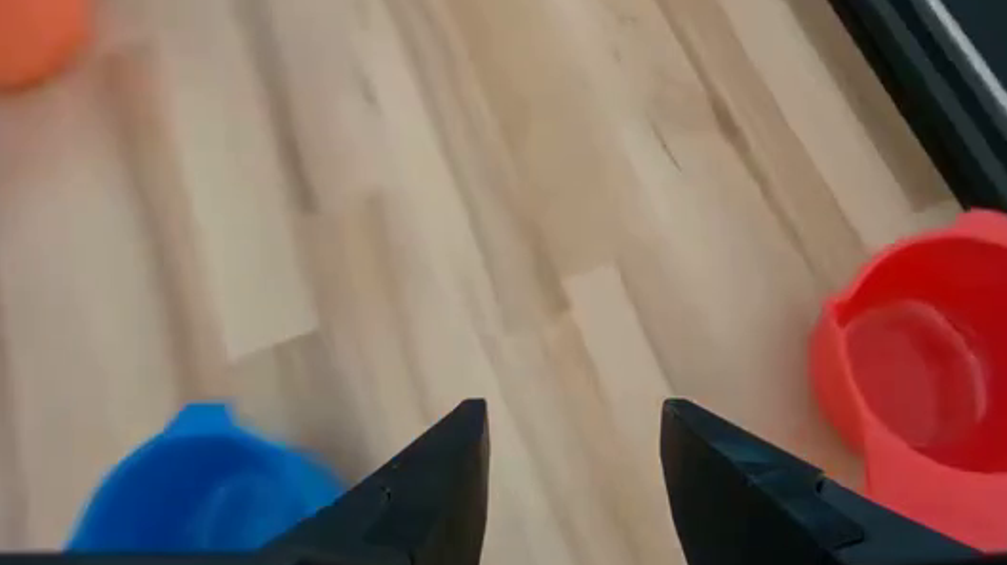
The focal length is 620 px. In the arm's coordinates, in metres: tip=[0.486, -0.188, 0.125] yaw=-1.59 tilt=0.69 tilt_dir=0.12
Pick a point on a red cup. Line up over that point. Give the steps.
Red cup: pixel (960, 377)
Where the gripper would land: (591, 476)
Error right in the image ≈ 0.133 m
Error up in the image ≈ 0.033 m
Image right, in the arm's axes = (cos(yaw), sin(yaw)) = (cos(-1.59), sin(-1.59)) = (-0.019, -1.000)
Image up, in the arm's axes = (-sin(yaw), cos(yaw)) = (1.000, -0.019)
Move = error right * image right + error up * image up = 0.133 * (-0.019, -1.000) + 0.033 * (1.000, -0.019) = (0.030, -0.134) m
Goal = tip + move = (0.486, -0.188) + (0.030, -0.134) = (0.516, -0.322) m
Distance to move = sqrt(0.030^2 + (-0.134)^2) = 0.137 m
Lined up to begin with (within 0.02 m)? 0.137 >= 0.02, so no
